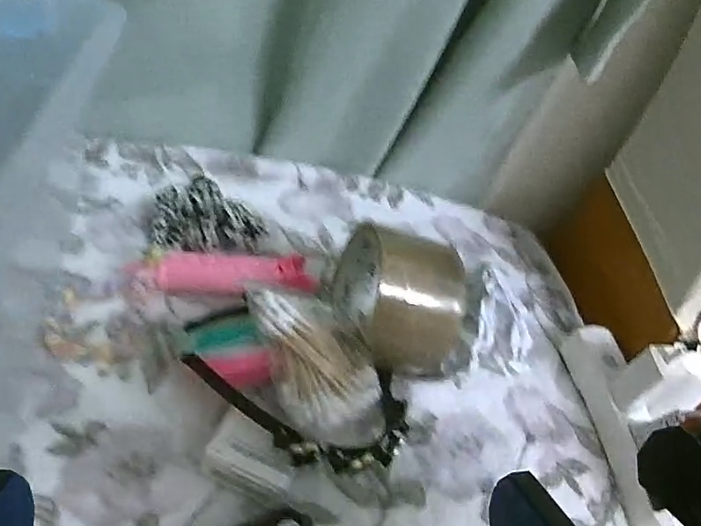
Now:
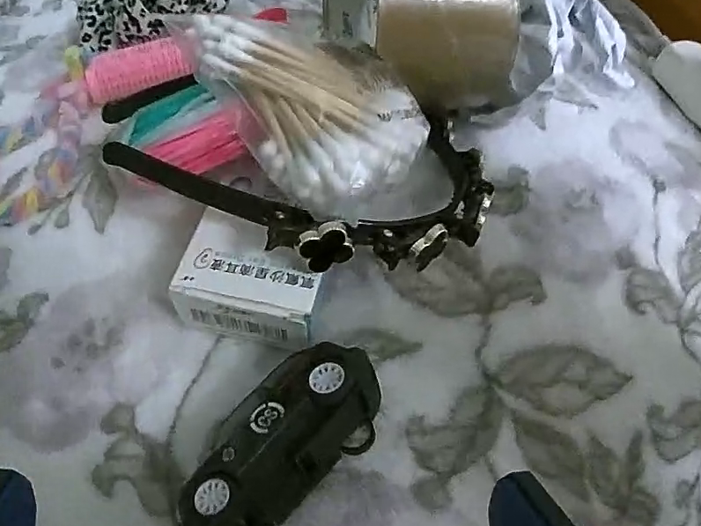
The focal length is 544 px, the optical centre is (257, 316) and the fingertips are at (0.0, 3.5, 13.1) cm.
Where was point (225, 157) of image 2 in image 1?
[256, 380]
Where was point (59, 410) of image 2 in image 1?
[108, 506]
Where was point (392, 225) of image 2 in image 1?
[343, 448]
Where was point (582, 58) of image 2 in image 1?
[499, 347]
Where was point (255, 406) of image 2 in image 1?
out of view
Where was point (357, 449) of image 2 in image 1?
out of view
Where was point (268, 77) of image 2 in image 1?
[298, 345]
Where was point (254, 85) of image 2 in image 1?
[288, 348]
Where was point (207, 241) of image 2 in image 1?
[231, 429]
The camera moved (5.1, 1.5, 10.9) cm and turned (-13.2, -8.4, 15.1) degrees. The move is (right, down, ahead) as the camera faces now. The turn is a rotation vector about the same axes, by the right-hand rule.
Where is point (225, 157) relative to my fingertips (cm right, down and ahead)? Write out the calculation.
In image 1: (256, 380)
Lens distortion: small
Corrected for the turn = (256, 380) rotated by (13.2, 8.4, -15.1) degrees = (336, 243)
Disparity in x = 336 - 225 = 111 px
Pixels from centre = 336 - 257 = 79 px
Depth = (focal length * move right - pixels from centre * move ahead) / disparity = (544 * 5.1 - 79 * 10.9) / 111 = (2774.4 - 861.1) / 111 = 1913.3 / 111 = 17.2 cm
Right of the camera ≈ -1.1 cm
Down from the camera ≈ -5.2 cm
Offset = (right, down, depth) - fingertips = (-1.1, -5.2, 17.2) - (0.0, 3.5, 13.1) = (-1.1, -8.7, 4.1) cm
Between the fingers? no
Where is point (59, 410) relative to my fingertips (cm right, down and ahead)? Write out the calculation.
In image 1: (108, 506)
Lens distortion: large, but it has little effect on this depth
Corrected for the turn = (108, 506) rotated by (13.2, 8.4, -15.1) degrees = (230, 391)
Disparity in x = 230 - 59 = 171 px
Pixels from centre = 230 - 257 = -27 px
Depth = (focal length * move right - pixels from centre * move ahead) / disparity = (544 * 5.1 - (-27) * 10.9) / 171 = (2774.4 - (-294.3)) / 171 = 3068.7 / 171 = 17.9 cm
Right of the camera ≈ -6.9 cm
Down from the camera ≈ 3.3 cm
Offset = (right, down, depth) - fingertips = (-6.9, 3.3, 17.9) - (0.0, 3.5, 13.1) = (-6.9, -0.2, 4.8) cm
Between the fingers? no
